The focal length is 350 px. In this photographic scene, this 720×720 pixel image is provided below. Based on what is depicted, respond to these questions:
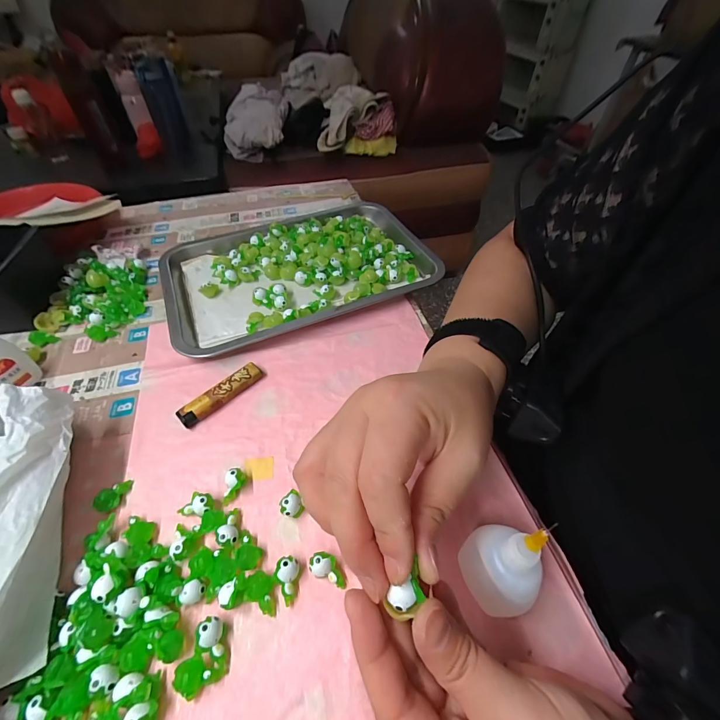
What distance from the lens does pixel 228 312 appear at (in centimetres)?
39.7

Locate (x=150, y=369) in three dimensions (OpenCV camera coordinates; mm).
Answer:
(-207, 10, 347)

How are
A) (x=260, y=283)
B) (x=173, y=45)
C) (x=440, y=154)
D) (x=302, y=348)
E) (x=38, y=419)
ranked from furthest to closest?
(x=173, y=45)
(x=440, y=154)
(x=260, y=283)
(x=302, y=348)
(x=38, y=419)

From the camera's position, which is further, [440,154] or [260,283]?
[440,154]

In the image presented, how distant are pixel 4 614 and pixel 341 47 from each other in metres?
1.34

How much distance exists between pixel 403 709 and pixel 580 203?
0.31 meters

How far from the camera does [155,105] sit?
892 millimetres

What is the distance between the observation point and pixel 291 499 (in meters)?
0.25

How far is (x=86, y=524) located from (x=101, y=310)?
9.07 inches

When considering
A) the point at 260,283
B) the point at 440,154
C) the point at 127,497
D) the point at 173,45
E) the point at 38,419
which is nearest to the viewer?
the point at 38,419

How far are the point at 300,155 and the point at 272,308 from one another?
2.555 feet

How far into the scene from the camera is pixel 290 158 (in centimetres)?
98.9

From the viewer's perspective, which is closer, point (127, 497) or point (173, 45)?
point (127, 497)

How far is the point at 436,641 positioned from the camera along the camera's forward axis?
0.14m

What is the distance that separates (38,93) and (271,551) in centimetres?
145.0

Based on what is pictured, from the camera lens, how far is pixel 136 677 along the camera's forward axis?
0.638 ft

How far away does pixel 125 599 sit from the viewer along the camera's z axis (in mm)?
210

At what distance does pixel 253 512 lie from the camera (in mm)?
261

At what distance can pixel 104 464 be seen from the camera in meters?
0.29

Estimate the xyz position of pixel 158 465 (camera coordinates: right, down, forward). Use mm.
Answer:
(-164, 86, 286)

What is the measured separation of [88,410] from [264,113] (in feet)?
2.95

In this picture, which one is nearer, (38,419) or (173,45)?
(38,419)

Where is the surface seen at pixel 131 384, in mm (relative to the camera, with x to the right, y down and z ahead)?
(-220, 24, 338)
